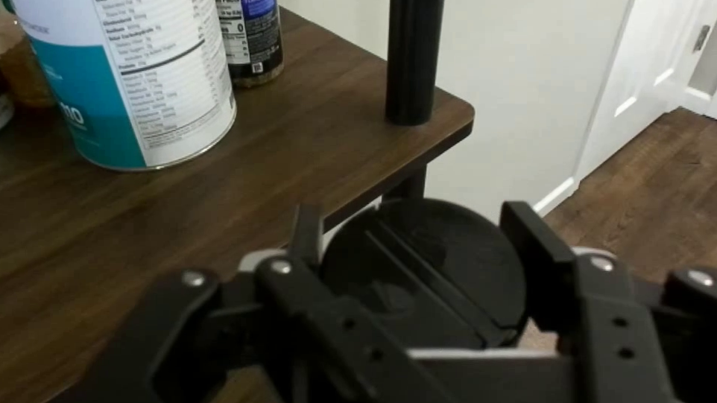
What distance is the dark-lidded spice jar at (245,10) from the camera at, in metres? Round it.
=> roughly 0.33 m
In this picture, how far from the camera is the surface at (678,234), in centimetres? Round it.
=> roughly 184 cm
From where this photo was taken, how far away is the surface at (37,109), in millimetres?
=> roughly 349 mm
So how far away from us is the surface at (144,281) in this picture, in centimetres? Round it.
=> roughly 25 cm
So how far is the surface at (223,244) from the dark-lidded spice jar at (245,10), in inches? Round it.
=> roughly 6 in
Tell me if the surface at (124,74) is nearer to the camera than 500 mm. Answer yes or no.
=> yes
